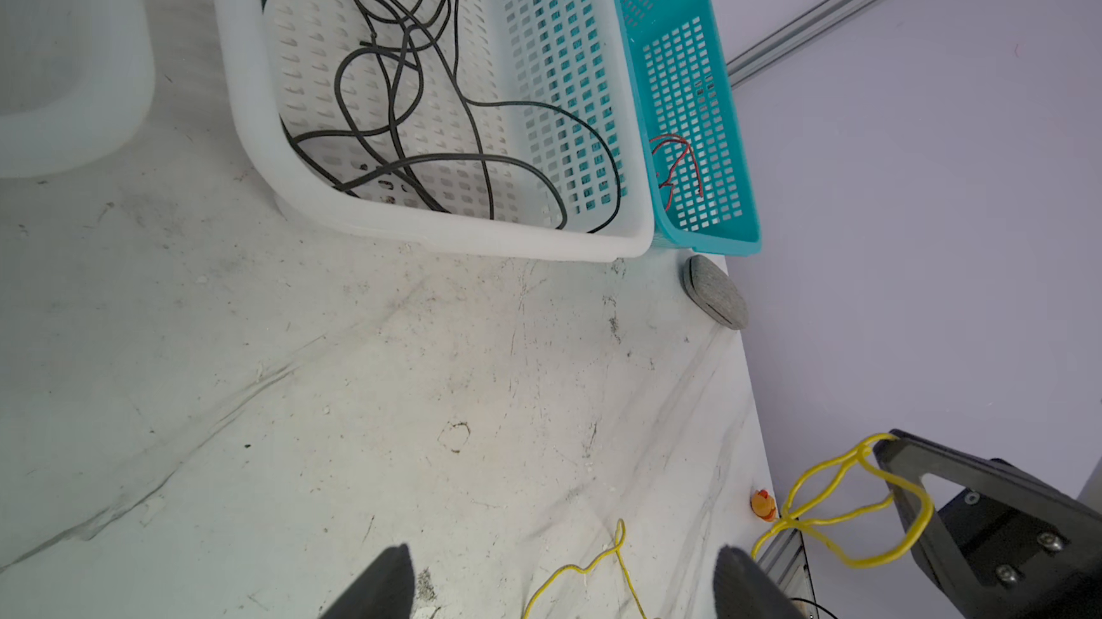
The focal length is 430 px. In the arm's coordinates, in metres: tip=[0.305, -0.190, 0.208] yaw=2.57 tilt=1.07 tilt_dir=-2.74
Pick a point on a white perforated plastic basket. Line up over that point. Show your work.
White perforated plastic basket: pixel (543, 45)
Where the gripper would land: (297, 533)
Gap right in the image ≈ 0.107 m
Gap up in the image ≈ 0.355 m
Image right, in the arm's axes = (cos(yaw), sin(yaw)) = (cos(2.57), sin(2.57)) = (-0.841, 0.541)
Image up, in the arm's axes = (-sin(yaw), cos(yaw)) = (-0.541, -0.841)
Move = gap right × image right + gap up × image up = 0.107 × (-0.841, 0.541) + 0.355 × (-0.541, -0.841) = (-0.282, -0.241) m
New position = tip + move = (0.305, -0.190) + (-0.282, -0.241) = (0.023, -0.431) m
Distance to move = √((-0.282)² + (-0.241)²) = 0.371 m
Lined up before moving (within 0.02 m)? 0.371 ≥ 0.02, so no
